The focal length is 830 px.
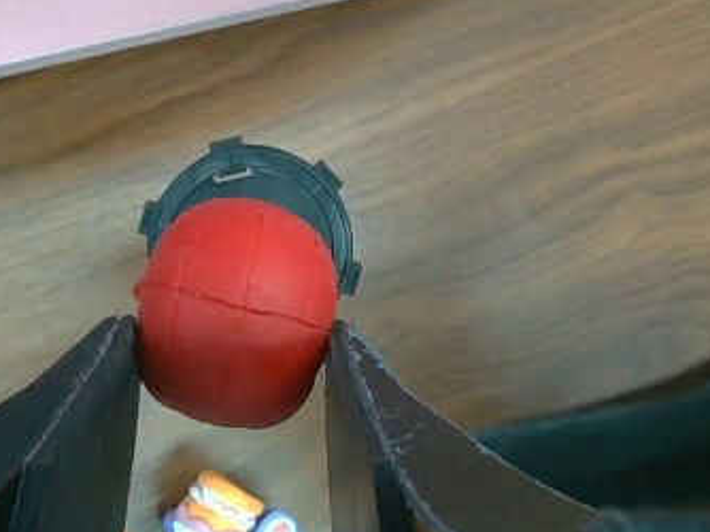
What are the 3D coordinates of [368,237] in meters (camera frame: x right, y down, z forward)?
(0.005, -0.012, 0.338)

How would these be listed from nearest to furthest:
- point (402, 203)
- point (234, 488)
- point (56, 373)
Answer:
point (56, 373), point (234, 488), point (402, 203)

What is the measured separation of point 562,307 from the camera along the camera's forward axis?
14.46 inches

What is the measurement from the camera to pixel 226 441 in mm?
315

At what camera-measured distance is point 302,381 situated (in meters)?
0.138

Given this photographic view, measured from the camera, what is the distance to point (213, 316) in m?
0.129

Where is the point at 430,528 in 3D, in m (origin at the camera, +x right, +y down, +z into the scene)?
(0.005, 0.019, 0.063)

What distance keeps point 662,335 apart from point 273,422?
285mm

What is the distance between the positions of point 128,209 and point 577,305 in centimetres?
19.5

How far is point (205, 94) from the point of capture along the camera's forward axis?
31.7cm

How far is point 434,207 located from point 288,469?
0.121 meters

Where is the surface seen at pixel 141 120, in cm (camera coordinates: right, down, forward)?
(-8.2, -5.5, 30.8)

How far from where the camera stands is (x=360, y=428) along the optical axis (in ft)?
0.317

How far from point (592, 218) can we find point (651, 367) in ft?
0.233

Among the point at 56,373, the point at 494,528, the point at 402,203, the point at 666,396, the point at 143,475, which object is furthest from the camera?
the point at 402,203

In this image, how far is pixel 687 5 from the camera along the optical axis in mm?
399

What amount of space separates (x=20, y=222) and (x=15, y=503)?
23.9cm

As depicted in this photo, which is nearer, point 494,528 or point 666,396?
point 494,528

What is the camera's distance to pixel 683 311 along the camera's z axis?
1.277 ft

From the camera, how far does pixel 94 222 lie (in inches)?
11.84

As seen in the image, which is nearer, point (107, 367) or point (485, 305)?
point (107, 367)

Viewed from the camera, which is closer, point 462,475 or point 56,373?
point 462,475

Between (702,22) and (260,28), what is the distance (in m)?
0.218
